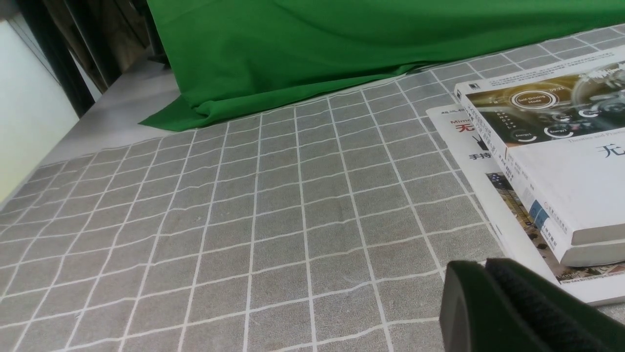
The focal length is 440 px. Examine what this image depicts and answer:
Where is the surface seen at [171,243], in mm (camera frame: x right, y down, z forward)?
(-128, 56, 397)

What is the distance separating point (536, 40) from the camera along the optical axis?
0.584 metres

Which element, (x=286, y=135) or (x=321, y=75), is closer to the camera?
(x=286, y=135)

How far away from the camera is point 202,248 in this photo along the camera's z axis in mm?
382

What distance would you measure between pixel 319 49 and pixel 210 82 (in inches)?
5.87

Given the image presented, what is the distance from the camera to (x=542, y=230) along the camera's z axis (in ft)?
0.951

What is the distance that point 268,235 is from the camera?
37.5 centimetres

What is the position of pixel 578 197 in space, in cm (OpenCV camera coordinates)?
(16.5, 1.0, 27.8)

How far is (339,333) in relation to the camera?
0.915 ft

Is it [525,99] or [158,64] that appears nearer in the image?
[525,99]

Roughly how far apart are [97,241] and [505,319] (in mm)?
418

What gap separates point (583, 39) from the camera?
54.6 cm

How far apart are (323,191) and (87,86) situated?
70.7 centimetres

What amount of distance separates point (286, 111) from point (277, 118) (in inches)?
0.72

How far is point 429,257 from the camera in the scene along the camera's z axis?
313 mm

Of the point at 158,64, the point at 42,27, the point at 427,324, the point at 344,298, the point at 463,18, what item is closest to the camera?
the point at 427,324

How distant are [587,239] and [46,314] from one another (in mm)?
394

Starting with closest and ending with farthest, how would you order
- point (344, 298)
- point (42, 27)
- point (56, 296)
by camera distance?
point (344, 298) → point (56, 296) → point (42, 27)

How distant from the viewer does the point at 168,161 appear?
536 mm

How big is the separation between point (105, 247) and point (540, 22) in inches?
23.00

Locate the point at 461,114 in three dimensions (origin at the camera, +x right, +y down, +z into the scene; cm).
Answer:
(15.4, -7.1, 46.3)

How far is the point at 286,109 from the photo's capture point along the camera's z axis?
22.81 inches

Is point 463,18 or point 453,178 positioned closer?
point 453,178
